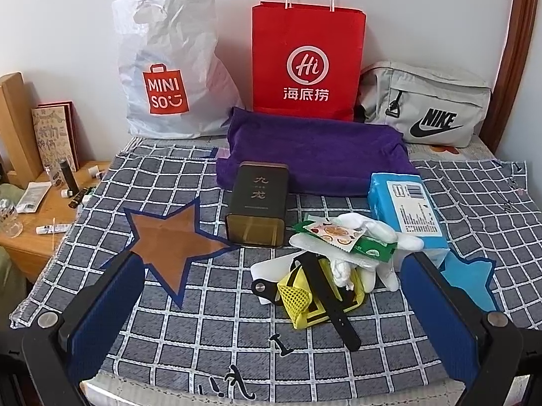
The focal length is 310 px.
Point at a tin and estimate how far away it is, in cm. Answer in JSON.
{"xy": [257, 204], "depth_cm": 40.6}
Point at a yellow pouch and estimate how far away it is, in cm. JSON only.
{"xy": [304, 294], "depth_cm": 31.2}
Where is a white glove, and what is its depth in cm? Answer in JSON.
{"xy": [371, 259], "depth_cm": 32.0}
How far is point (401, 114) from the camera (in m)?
0.644
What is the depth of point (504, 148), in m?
0.742
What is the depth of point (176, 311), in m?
0.332
